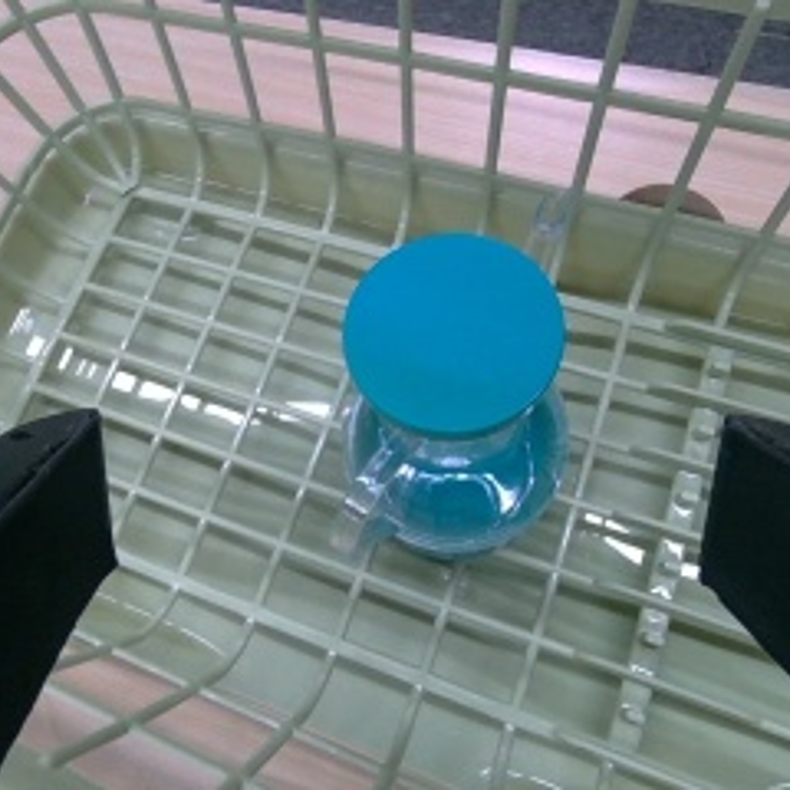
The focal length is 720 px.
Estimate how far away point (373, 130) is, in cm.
32.6
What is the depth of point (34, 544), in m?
0.077
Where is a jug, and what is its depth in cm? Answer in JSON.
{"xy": [492, 472], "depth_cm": 17.4}
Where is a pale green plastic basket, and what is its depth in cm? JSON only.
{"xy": [31, 215], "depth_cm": 29.5}
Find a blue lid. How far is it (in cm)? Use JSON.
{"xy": [452, 320], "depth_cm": 13.9}
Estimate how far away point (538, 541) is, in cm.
23.9
